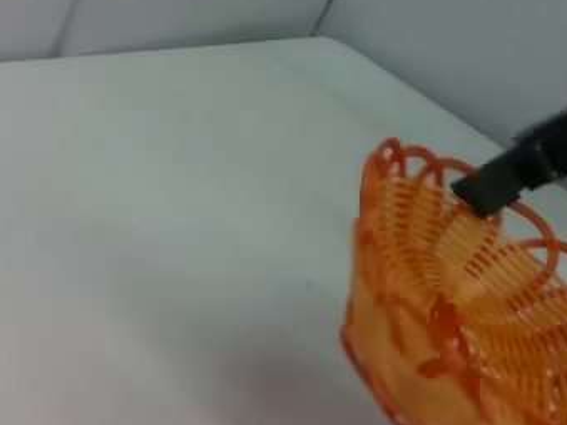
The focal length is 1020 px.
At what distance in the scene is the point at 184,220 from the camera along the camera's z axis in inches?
21.40

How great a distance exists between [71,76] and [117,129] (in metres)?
0.058

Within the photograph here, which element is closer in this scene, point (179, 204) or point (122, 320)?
point (122, 320)

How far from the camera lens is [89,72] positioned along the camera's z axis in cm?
64.7

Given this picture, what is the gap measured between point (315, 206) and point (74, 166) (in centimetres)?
16.4

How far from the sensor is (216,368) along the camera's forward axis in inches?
17.52

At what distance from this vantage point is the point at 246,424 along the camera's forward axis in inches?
16.66

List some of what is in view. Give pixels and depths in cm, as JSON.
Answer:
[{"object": "basket", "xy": [500, 325], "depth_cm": 43.4}]

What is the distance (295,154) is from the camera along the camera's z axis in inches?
27.15

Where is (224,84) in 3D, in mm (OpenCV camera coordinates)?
(-43, -93, 739)

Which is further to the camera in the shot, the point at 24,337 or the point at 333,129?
the point at 333,129

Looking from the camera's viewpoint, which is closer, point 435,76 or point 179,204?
point 179,204

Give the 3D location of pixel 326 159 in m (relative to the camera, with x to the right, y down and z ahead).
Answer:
(0.030, -0.037, 0.706)

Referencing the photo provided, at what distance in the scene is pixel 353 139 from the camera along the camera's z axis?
0.762 metres

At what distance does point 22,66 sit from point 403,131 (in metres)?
0.341

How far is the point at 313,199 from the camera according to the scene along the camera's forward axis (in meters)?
0.639

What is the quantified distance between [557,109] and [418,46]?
0.138m

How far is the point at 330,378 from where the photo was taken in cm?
47.9
